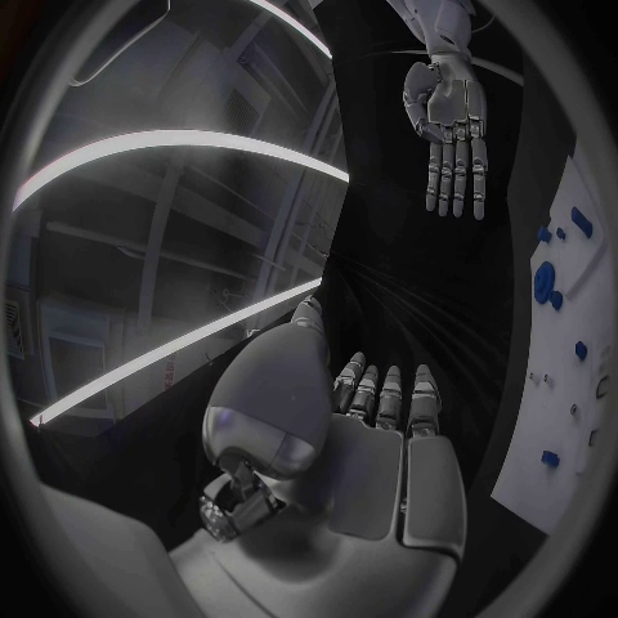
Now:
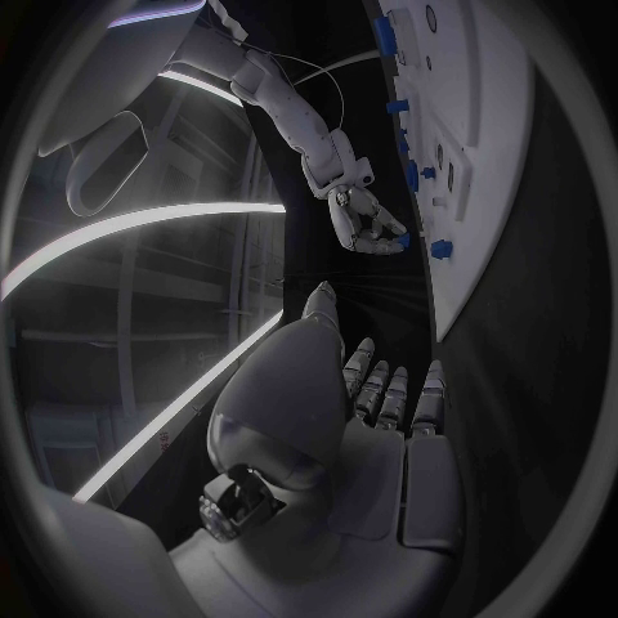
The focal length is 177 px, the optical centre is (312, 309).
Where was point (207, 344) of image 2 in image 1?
[235, 283]
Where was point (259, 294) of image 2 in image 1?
[297, 252]
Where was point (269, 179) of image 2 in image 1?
[337, 139]
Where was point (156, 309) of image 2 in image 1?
[191, 233]
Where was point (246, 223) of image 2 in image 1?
[302, 176]
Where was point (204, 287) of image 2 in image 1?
[244, 226]
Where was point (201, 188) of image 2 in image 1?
[263, 124]
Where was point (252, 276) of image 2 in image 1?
[296, 231]
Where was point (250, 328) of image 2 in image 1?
[279, 285]
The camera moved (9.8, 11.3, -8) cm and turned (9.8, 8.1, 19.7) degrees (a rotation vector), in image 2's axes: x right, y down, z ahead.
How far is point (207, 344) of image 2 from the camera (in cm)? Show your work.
Match in image 1: (235, 283)
Lens distortion: too large to triangulate
Estimated depth ≈ 204.4 cm
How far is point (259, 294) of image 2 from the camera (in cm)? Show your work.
Match in image 1: (297, 252)
Lens distortion: too large to triangulate
Estimated depth ≈ 260.4 cm
